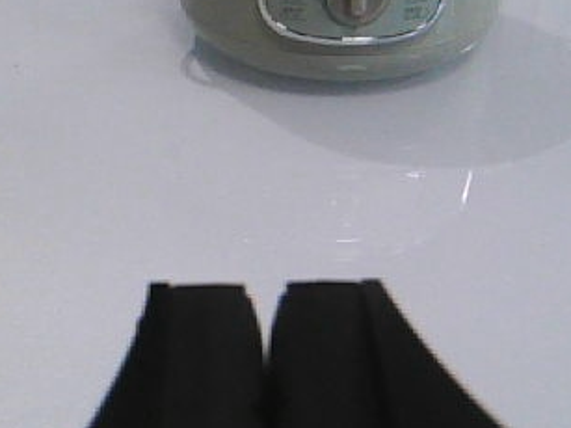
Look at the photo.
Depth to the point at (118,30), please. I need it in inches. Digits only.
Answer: 28
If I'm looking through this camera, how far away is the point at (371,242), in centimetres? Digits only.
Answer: 50
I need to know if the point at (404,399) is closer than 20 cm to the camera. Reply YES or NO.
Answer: YES
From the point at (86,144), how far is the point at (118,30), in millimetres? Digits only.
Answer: 167
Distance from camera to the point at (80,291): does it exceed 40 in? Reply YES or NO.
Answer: NO
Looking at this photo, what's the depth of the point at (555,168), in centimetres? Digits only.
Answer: 56
